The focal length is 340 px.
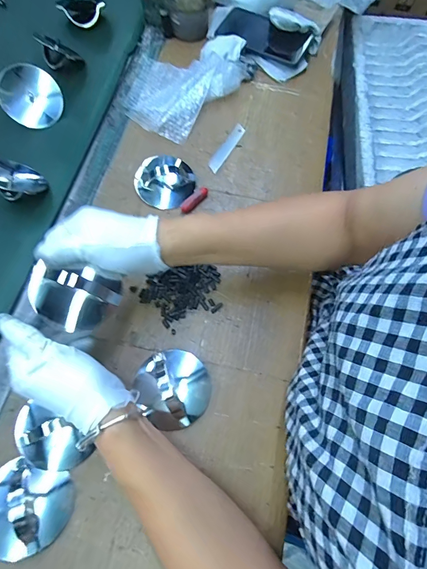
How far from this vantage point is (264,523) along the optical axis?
341 millimetres

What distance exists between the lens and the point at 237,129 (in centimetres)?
53.9

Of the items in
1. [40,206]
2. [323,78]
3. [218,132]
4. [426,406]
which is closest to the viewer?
[426,406]

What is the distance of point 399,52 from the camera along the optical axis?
2.535ft

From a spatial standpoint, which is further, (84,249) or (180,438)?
(180,438)

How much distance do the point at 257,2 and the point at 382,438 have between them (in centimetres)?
72.4

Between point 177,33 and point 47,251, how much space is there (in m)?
0.526

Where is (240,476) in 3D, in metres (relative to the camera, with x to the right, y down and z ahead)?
(0.028, 0.202, 0.358)

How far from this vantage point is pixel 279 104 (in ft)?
1.862

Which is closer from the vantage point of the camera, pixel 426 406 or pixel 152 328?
pixel 426 406

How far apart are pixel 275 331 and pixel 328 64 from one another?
0.510m

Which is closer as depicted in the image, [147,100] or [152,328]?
[152,328]

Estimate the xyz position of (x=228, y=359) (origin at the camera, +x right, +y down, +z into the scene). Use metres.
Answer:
(0.018, 0.089, 0.402)

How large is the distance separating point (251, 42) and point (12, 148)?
49.1 cm

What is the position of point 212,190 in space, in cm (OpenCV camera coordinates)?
(-0.1, -13.5, 49.3)

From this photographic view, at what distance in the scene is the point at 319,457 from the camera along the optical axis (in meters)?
0.226

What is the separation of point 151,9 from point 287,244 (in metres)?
0.531

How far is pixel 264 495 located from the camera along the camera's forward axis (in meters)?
0.351

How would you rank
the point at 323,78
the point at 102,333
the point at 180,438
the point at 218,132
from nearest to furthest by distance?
the point at 180,438
the point at 102,333
the point at 218,132
the point at 323,78

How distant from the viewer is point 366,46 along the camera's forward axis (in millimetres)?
770

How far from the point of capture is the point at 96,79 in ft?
1.935

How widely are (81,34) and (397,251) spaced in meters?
0.672

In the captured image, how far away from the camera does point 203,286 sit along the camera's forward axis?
1.415ft
